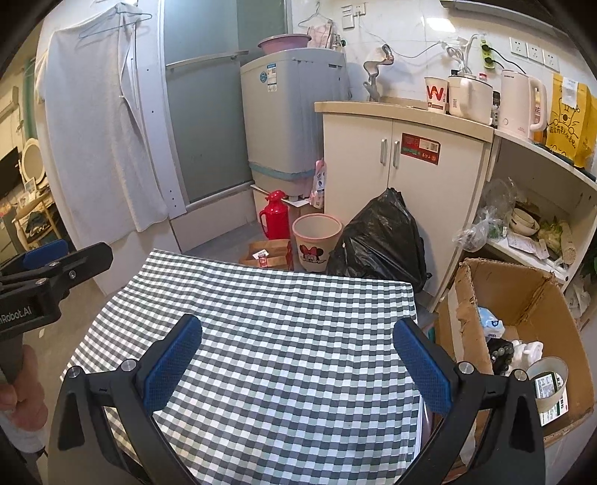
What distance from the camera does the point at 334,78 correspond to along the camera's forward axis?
3.115 feet

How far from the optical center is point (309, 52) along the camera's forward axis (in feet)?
2.59

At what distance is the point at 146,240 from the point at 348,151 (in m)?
1.20

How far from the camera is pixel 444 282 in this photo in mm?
795

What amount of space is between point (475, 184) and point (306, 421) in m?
0.76

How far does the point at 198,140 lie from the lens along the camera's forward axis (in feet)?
3.78

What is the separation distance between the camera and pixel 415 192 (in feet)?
2.45

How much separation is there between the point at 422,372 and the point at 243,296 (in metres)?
0.35

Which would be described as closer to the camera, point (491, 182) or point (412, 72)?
point (491, 182)

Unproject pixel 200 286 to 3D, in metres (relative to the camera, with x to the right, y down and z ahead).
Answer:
(-0.185, 0.068, 0.409)

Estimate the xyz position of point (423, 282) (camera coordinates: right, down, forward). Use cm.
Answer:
(46.3, 12.0, 75.8)

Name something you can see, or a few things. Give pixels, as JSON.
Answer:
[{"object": "open cardboard box", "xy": [522, 336]}, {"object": "blue-and-white packet", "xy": [491, 324]}]

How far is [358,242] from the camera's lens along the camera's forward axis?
0.86 m

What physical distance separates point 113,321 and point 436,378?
49.7cm

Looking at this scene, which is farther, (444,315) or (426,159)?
(426,159)

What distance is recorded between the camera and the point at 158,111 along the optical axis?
89.8 centimetres

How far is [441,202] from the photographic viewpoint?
0.68 metres

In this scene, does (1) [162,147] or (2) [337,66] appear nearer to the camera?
(2) [337,66]
